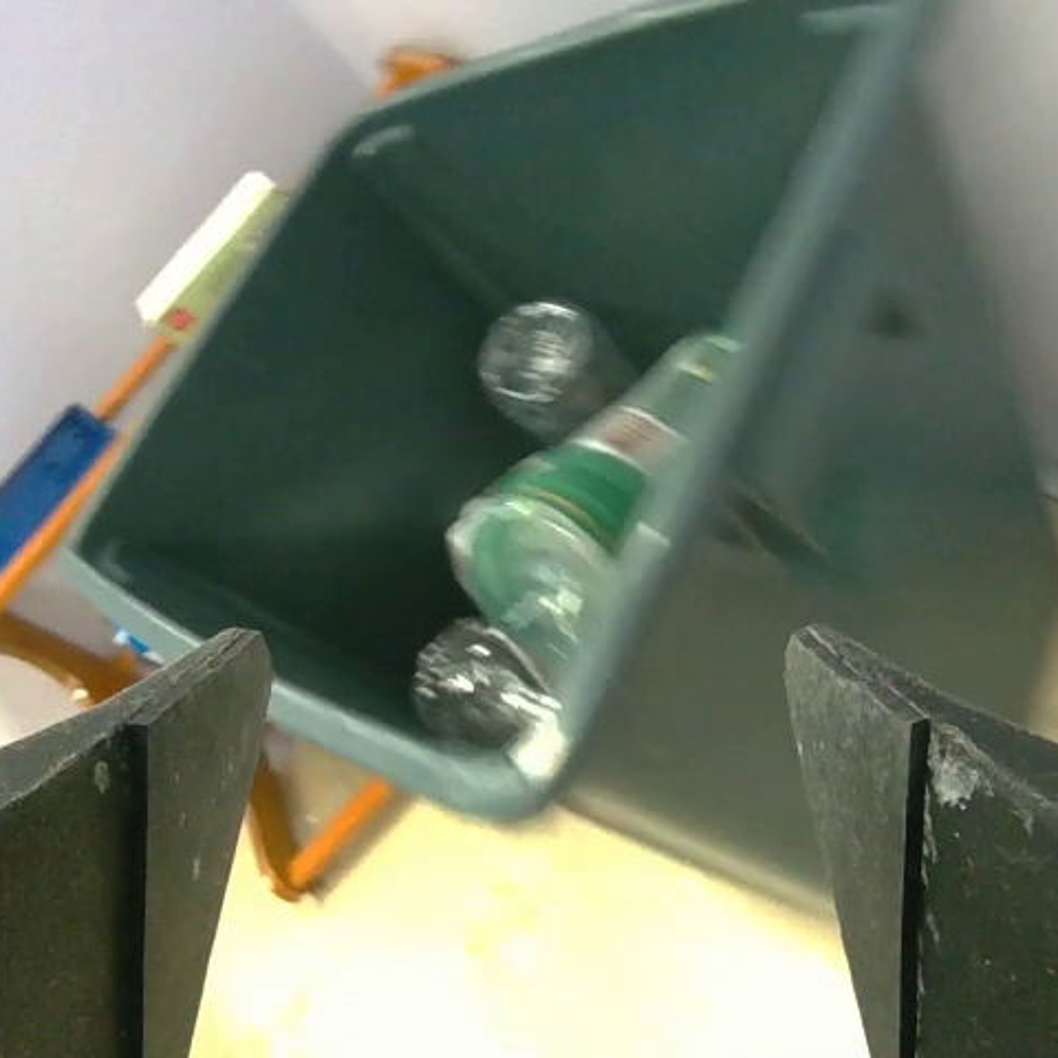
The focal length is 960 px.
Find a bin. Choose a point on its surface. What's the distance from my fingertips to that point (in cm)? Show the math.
Where the fingertips would meet: at (526, 643), depth ≈ 15.0 cm
Bin: at (671, 170), depth ≈ 38.2 cm
Forward = object depth - fingertip depth = 38.2 - 15.0 = 23.2 cm
Right of the fingertips ≈ 5.6 cm
Down from the fingertips ≈ -16.5 cm
Straight-line distance = sqrt(forward^2 + right^2 + down^2) = sqrt(23.2^2 + 5.6^2 + (-16.5)^2) = 29.0 cm
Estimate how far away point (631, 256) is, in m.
0.441
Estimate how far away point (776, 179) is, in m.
0.355
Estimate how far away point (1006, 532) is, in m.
0.385
